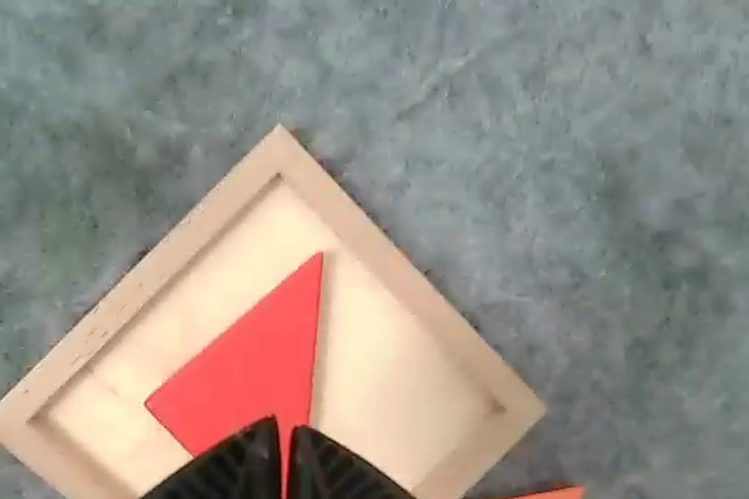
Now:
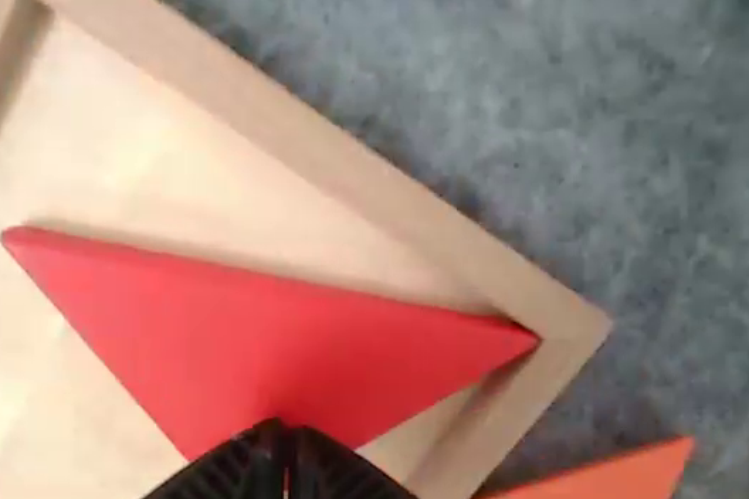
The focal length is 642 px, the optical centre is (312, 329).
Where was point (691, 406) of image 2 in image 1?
[582, 470]
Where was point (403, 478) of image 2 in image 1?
[407, 486]
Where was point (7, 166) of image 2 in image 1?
[228, 256]
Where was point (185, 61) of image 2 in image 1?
[350, 224]
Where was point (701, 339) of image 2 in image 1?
[590, 429]
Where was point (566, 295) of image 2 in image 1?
[523, 386]
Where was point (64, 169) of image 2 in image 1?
[260, 264]
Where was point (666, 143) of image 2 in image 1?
[580, 314]
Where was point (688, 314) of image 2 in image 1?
[585, 412]
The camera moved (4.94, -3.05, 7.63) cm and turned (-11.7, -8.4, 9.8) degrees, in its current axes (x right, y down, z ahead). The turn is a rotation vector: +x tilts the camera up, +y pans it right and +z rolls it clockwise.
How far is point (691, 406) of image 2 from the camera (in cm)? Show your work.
In image 1: (582, 470)
Lens distortion: small
Corrected for the turn = (582, 470) rotated by (11.7, 8.4, -9.8) degrees = (705, 284)
Parallax in y = 284 - 406 = -122 px
Pixels from centre = 284 - 329 = -45 px
Depth = (focal length * move down - pixels from centre * move ahead) / parallax = (642 * (-3.05) - (-45) * 7.63) / (-122) = (-1958.1 - (-343.35)) / (-122) = -1614.75 / (-122) = 13.2 cm
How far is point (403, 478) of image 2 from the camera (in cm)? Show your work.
In image 1: (407, 486)
Lens distortion: small
Corrected for the turn = (407, 486) rotated by (11.7, 8.4, -9.8) degrees = (517, 329)
Parallax in y = 329 - 478 = -149 px
Pixels from centre = 329 - 329 = 0 px
Depth = (focal length * move down - pixels from centre * move ahead) / parallax = (642 * (-3.05) - 0 * 7.63) / (-149) = (-1958.1 - 0) / (-149) = -1958.1 / (-149) = 13.1 cm
